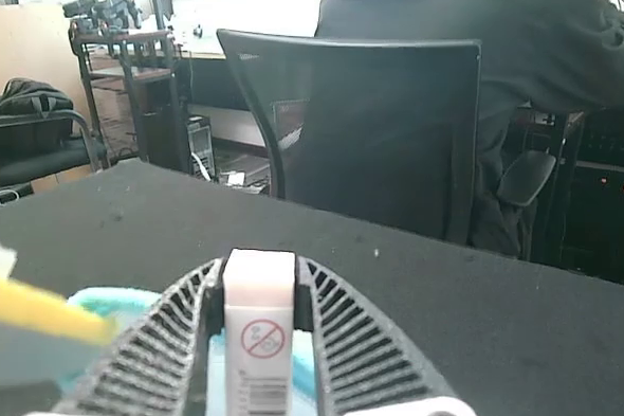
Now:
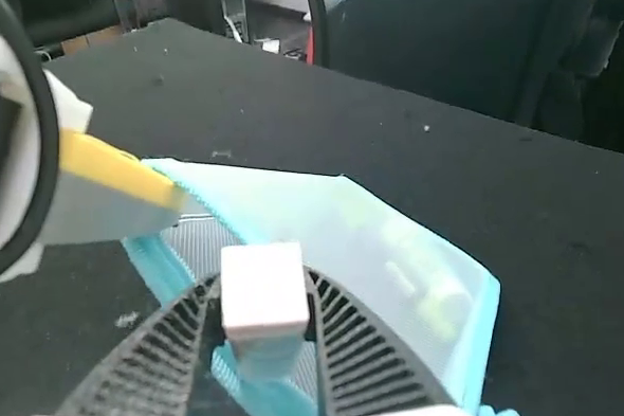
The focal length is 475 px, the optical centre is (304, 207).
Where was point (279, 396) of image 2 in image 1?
out of view
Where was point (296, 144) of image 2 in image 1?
hidden
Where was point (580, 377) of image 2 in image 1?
out of view
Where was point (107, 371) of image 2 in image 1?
on the gripper
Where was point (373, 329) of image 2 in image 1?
on the gripper
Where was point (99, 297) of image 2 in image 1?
out of view
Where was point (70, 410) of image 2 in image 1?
on the gripper
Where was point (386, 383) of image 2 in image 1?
on the gripper
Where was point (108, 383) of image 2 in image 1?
on the gripper
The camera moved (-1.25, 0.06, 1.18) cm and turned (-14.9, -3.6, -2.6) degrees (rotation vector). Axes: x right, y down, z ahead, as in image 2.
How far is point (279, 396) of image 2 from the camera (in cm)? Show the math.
In image 1: out of view, so can't triangulate
Estimated depth ≈ 14.9 cm
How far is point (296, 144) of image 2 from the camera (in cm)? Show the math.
In image 1: hidden, so can't triangulate
Estimated depth ≈ 41.1 cm
